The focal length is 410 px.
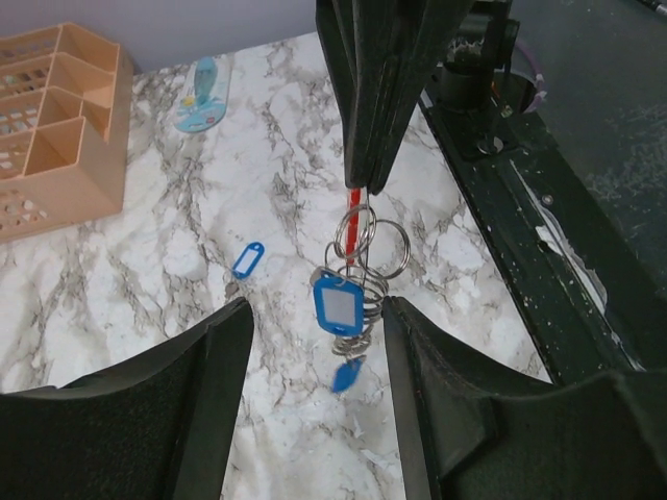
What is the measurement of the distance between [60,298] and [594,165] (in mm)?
632

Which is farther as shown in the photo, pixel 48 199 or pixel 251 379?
pixel 48 199

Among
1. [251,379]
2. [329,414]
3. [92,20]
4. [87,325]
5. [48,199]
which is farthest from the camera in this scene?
[92,20]

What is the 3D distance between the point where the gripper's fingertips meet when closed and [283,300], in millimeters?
285

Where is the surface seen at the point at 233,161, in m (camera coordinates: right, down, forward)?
(-0.138, -0.124, 0.542)

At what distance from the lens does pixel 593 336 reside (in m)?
0.371

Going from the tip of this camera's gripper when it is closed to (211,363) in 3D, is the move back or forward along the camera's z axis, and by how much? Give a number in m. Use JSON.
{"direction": "back", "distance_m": 0.051}

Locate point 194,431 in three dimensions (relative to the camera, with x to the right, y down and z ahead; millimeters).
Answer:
(-31, 38, 87)

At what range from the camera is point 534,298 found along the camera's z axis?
1.302ft

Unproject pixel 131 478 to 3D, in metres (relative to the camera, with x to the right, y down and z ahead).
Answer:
(-0.033, 0.036, 0.065)

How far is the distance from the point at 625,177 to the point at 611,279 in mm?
138

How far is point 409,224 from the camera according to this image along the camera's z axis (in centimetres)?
45.8

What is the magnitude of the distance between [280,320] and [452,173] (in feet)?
0.879

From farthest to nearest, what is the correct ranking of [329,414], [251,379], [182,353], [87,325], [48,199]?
1. [48,199]
2. [87,325]
3. [251,379]
4. [329,414]
5. [182,353]

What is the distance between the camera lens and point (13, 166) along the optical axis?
538 mm

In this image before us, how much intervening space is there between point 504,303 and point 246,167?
13.92 inches

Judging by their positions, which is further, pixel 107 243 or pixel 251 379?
pixel 107 243

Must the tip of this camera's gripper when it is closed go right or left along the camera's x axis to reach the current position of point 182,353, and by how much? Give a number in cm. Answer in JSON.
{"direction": "left", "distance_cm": 2.7}

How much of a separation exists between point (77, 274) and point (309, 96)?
1.262ft

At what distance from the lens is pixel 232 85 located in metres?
0.628

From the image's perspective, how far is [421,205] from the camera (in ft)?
1.537

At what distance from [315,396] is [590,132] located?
0.446 meters

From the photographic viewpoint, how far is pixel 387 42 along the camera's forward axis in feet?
0.407

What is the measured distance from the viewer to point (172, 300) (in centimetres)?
44.4

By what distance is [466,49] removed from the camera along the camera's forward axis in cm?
43.7

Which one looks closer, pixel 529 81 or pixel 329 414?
pixel 329 414

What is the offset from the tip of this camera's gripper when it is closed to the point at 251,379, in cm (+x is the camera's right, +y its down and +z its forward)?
(-7.5, 10.0, 23.9)
